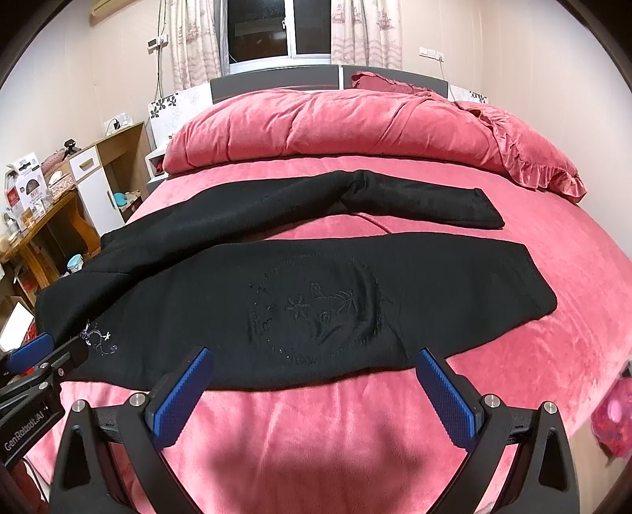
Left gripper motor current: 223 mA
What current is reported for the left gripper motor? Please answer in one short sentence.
The left gripper motor current is 223 mA.
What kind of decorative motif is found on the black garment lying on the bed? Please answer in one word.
Floral
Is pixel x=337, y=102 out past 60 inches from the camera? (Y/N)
N
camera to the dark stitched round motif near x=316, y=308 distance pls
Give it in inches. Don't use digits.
ten inches
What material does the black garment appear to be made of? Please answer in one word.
Fabric
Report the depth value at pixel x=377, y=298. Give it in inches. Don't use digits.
ten inches
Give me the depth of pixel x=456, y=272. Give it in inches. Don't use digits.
eleven inches
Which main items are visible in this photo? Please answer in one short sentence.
A bed with pink bedding, black pants, a desk, a window with curtains, and robotic grippers are visible.
